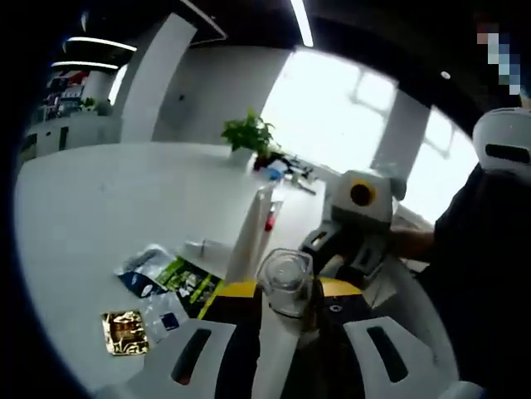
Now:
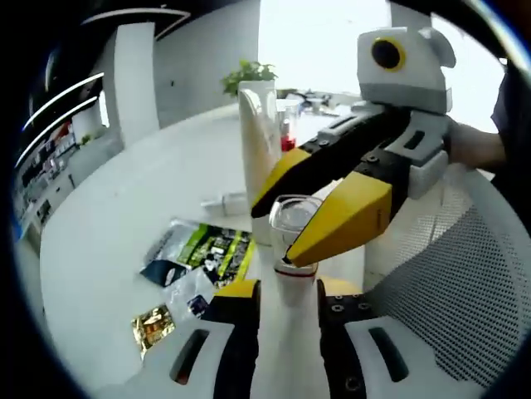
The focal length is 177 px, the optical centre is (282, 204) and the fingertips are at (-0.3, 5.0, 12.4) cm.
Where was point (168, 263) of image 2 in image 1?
[146, 278]
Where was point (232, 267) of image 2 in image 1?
[201, 300]
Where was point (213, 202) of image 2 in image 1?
[195, 243]
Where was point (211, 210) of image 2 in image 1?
[190, 248]
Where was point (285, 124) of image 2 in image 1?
[271, 211]
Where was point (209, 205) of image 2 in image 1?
[191, 244]
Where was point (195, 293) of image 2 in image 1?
[168, 310]
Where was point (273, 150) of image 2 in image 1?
[260, 229]
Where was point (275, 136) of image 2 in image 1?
[264, 219]
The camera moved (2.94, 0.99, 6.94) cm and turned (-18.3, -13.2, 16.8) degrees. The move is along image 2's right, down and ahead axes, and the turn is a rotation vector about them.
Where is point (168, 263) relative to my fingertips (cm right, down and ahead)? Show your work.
Same point in image 1: (146, 278)
Lens distortion: too large to triangulate
Depth: about 18.8 cm
Right of the camera: about -15.2 cm
Down from the camera: about 7.7 cm
Offset = (right, down, depth) - fingertips = (-15.2, 7.7, 18.8) - (-0.3, 5.0, 12.4) = (-14.9, 2.7, 6.4) cm
Would the fingertips close on that exact spot? no
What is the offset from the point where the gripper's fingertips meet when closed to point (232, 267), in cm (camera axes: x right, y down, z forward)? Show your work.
Same point in image 1: (201, 300)
Lens distortion: too large to triangulate
Depth: about 19.3 cm
Right of the camera: about -5.9 cm
Down from the camera: about 7.4 cm
Offset = (right, down, depth) - fingertips = (-5.9, 7.4, 19.3) - (-0.3, 5.0, 12.4) = (-5.6, 2.4, 6.9) cm
Would the fingertips close on that exact spot? no
